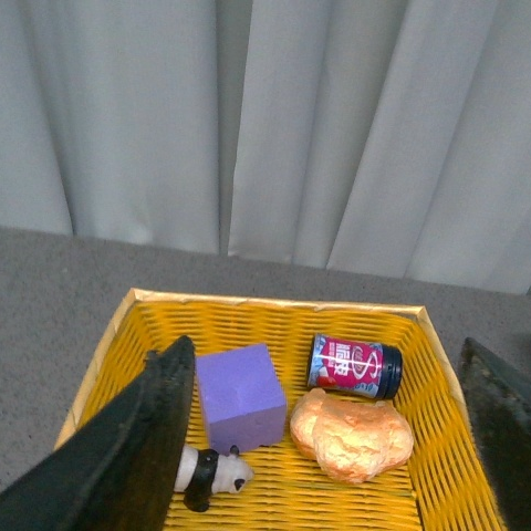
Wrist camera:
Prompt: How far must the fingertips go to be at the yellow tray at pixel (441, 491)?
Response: 279 mm

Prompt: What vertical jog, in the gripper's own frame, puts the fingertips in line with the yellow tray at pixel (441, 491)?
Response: 230 mm down

